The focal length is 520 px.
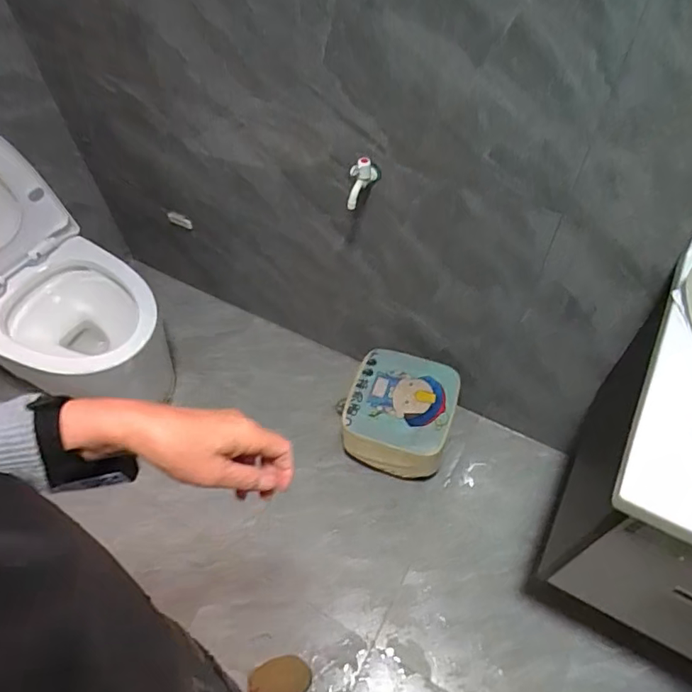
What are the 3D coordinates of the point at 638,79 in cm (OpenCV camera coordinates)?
(43.0, -39.3, 76.2)

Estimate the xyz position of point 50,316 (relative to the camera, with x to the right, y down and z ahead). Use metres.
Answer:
(-0.763, -0.076, 1.339)

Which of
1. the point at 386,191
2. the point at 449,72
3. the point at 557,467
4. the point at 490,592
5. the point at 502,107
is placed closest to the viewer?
the point at 502,107

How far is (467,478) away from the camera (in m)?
1.458

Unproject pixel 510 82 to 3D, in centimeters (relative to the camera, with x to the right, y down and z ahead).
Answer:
(28.1, -44.9, 88.3)

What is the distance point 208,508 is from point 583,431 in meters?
0.975

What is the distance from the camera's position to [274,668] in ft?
3.855

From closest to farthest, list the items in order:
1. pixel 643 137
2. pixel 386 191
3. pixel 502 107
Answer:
pixel 643 137, pixel 502 107, pixel 386 191

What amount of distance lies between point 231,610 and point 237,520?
218mm

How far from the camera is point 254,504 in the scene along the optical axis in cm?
138.6

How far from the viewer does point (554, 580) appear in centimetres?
93.8

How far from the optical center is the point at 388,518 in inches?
54.44

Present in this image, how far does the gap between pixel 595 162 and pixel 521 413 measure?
76.7cm

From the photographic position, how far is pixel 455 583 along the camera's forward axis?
4.242 feet

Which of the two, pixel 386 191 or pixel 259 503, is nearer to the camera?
pixel 386 191

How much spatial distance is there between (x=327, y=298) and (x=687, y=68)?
99.6 cm

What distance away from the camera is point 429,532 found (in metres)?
1.365

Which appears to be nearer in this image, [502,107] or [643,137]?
[643,137]

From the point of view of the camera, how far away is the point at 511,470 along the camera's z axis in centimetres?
146.5

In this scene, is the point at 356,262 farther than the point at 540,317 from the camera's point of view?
Yes

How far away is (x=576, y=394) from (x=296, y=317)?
0.843m

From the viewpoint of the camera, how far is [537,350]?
49.91 inches

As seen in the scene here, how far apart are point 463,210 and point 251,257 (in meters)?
0.680
